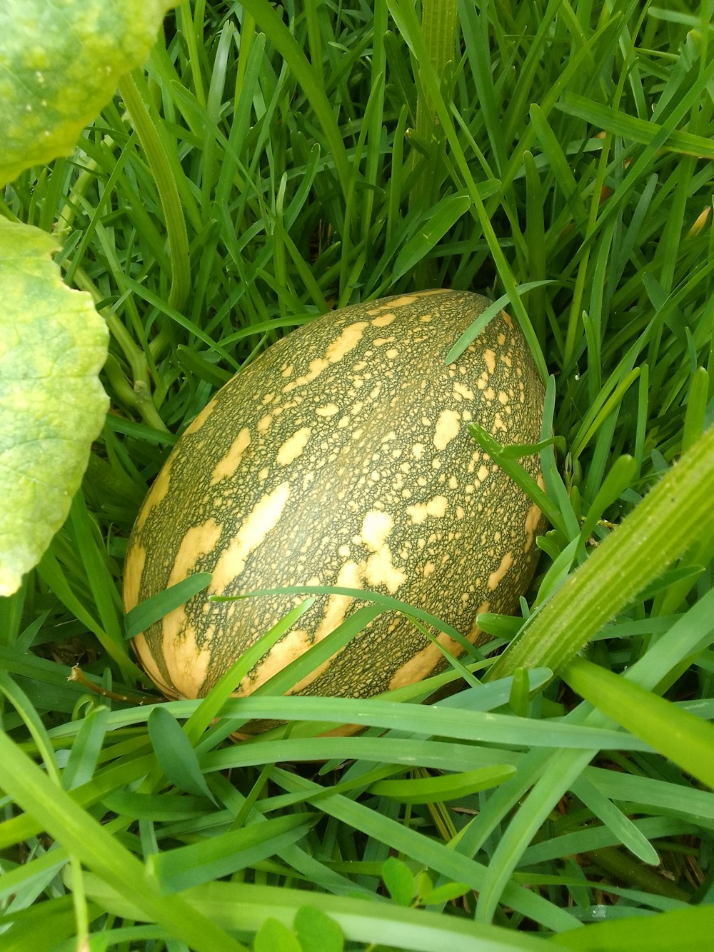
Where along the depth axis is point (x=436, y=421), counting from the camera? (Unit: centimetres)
46.0 centimetres

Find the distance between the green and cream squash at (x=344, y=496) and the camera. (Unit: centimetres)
44.6 centimetres

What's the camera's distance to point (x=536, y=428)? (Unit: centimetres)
49.0 centimetres

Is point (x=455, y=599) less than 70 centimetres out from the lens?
Yes

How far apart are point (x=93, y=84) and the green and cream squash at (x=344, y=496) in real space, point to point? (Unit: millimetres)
182 millimetres

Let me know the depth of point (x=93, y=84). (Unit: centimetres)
34.0 centimetres

